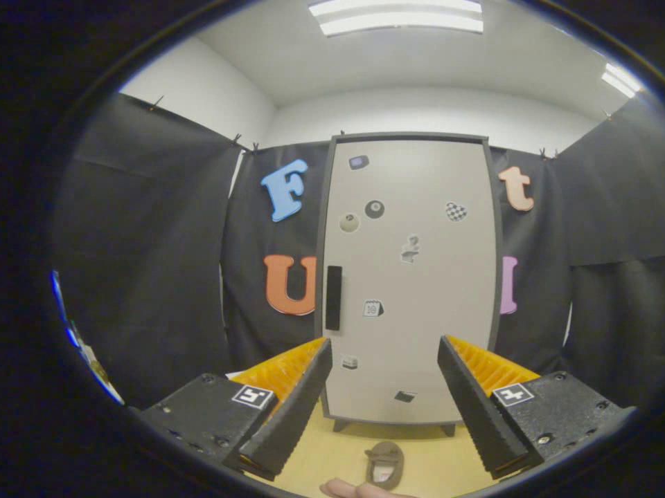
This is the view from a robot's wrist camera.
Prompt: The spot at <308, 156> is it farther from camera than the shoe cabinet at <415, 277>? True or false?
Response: true

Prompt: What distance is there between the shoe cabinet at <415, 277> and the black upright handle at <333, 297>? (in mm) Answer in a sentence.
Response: Taking depth into account, the shoe cabinet at <415, 277> and the black upright handle at <333, 297> are 179 mm apart.

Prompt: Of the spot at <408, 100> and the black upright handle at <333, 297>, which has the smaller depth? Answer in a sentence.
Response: Between the spot at <408, 100> and the black upright handle at <333, 297>, the one closer to the camera is the black upright handle at <333, 297>.

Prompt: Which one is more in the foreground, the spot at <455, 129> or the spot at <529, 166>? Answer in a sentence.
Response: Looking at the spot at <455, 129> and the spot at <529, 166>, the camera sits closer to the spot at <529, 166>.

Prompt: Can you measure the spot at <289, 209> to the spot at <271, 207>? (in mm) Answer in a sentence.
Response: The segment joining the spot at <289, 209> and the spot at <271, 207> has a length of 123 mm.

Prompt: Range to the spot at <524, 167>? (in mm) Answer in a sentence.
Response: Along the camera's viewing axis, the spot at <524, 167> is 828 mm out.

